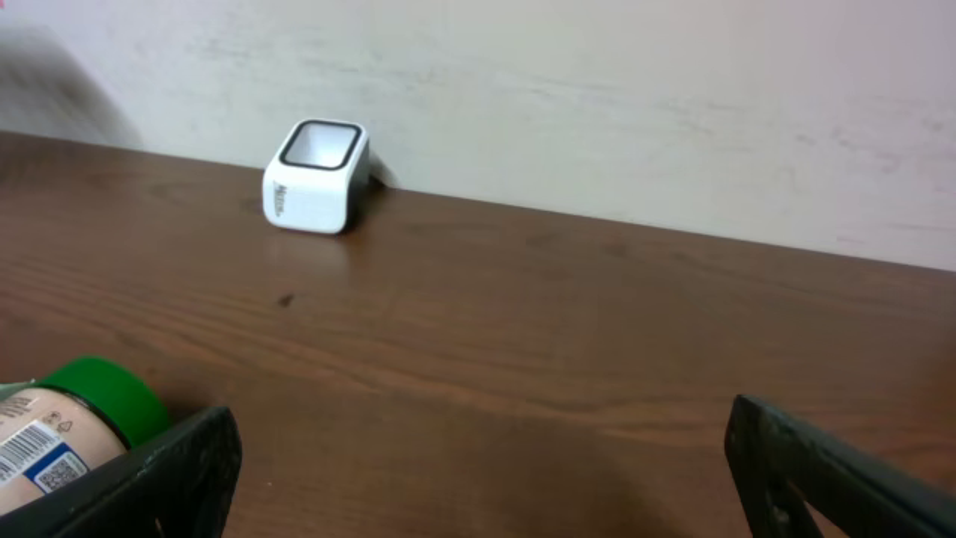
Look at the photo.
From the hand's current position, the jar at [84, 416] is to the left.
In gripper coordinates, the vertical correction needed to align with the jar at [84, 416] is 3 inches down.
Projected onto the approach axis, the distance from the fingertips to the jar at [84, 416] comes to 4 inches.
